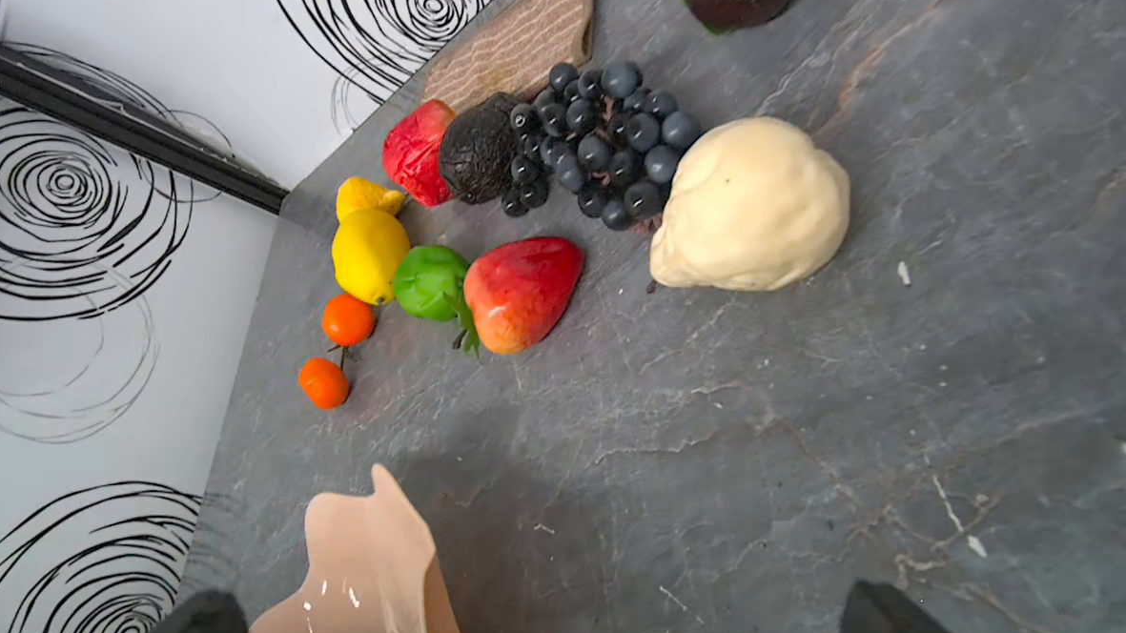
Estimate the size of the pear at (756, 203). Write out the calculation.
True span ~ 6.8 cm
Edges: (669, 199), (850, 209)
Span in pixels = sqrt((850 - 669)**2 + (209 - 199)**2) = 181 px
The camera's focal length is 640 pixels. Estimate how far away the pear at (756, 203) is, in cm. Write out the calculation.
Distance from the camera = focal length * true span / span in pixels = 640 * 6.8 / 181 = 24.0 cm
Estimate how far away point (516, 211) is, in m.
0.442
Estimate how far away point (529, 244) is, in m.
0.380
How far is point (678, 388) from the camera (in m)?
0.300
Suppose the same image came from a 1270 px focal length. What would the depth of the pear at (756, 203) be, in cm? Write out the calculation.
Distance from the camera = focal length * true span / span in pixels = 1270 * 6.8 / 181 = 47.7 cm
